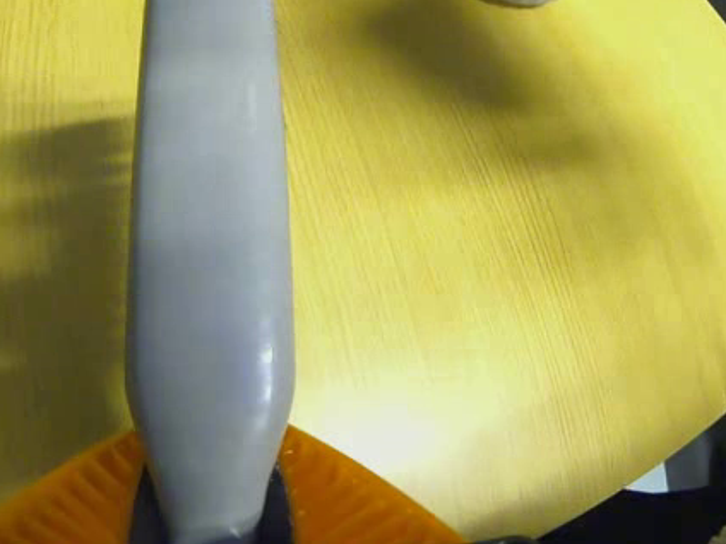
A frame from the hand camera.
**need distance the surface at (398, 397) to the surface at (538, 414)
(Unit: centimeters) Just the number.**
8.1

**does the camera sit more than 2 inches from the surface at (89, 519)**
Yep

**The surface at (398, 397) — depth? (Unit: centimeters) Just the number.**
24.2

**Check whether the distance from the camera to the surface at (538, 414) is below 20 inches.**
Yep

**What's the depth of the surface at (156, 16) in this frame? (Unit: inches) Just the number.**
4.5

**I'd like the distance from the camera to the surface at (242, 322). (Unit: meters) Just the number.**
0.108

